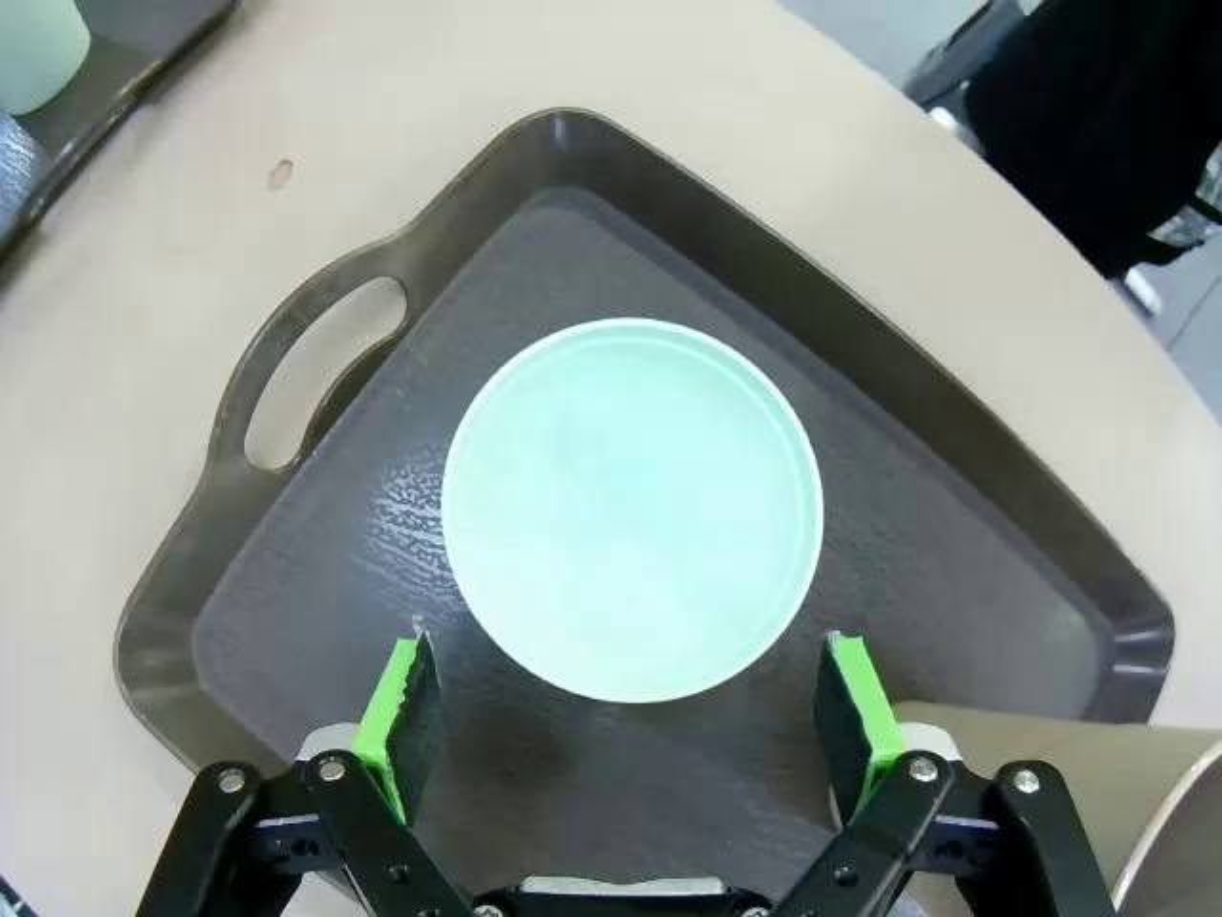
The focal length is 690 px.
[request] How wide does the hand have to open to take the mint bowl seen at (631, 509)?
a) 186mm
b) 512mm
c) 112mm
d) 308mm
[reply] c
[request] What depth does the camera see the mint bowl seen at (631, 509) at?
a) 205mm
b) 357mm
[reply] a
